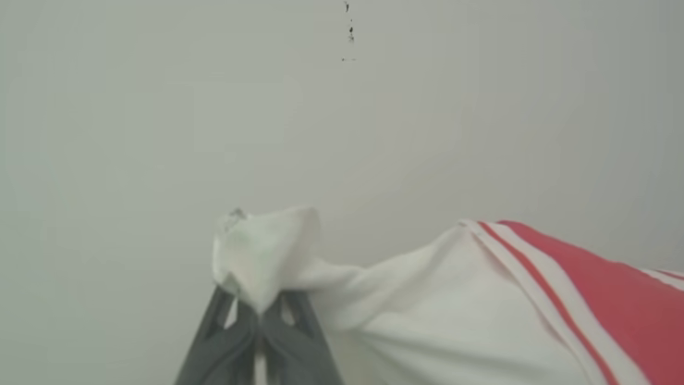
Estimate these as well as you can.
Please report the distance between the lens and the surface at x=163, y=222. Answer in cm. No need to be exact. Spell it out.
thirty-eight centimetres
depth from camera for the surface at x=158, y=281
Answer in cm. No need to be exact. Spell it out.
thirty-nine centimetres
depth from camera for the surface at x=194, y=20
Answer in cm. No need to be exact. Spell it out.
thirty-six centimetres
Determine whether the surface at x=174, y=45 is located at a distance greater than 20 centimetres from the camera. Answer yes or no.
yes
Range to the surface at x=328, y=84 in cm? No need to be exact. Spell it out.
forty centimetres
